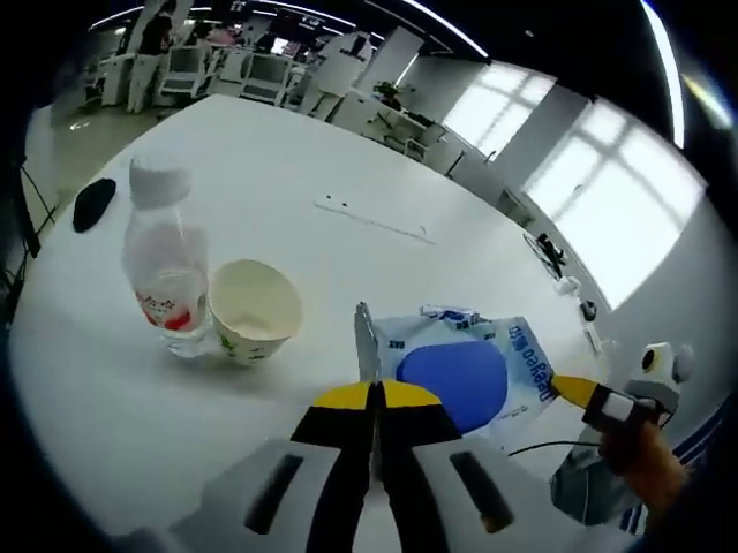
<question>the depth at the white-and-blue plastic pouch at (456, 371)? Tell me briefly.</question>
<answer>Somewhere near 6.7 inches.</answer>
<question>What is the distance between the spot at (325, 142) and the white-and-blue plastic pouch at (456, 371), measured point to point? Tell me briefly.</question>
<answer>Around 28.1 inches.</answer>
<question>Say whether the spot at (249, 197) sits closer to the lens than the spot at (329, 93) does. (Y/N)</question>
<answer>Y</answer>
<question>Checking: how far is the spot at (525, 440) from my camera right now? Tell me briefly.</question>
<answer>Approximately 11.1 inches.</answer>
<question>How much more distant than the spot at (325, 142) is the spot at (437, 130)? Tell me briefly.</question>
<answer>My estimate is 83.7 inches.</answer>
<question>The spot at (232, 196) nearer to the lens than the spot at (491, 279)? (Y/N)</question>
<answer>Y</answer>
